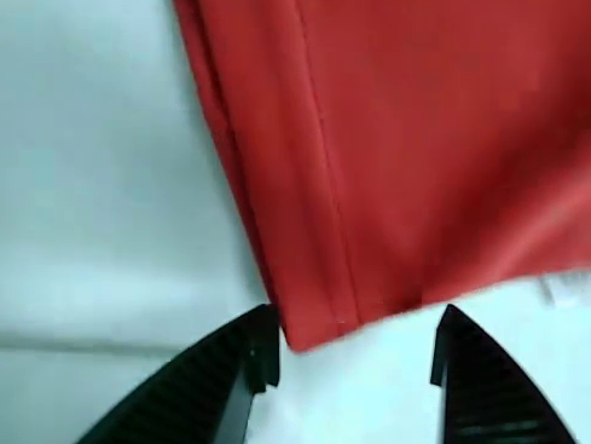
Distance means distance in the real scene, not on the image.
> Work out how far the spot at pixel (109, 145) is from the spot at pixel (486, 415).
roughly 9.1cm
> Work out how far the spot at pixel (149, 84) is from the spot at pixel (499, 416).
roughly 9.1cm
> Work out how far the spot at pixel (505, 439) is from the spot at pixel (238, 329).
roughly 5.9cm
